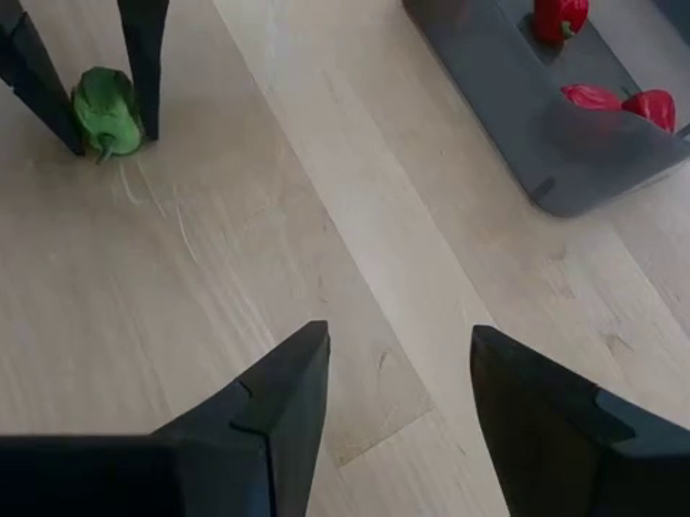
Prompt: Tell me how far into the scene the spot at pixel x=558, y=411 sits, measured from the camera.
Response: 66 mm.

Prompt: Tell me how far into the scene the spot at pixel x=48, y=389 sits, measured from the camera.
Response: 170 mm.

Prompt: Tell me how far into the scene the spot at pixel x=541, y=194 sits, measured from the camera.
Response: 232 mm.

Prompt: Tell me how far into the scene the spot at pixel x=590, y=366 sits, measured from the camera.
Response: 213 mm.

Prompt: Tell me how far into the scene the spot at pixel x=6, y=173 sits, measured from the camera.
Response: 196 mm.

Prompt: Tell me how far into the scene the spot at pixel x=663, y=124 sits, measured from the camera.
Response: 243 mm.

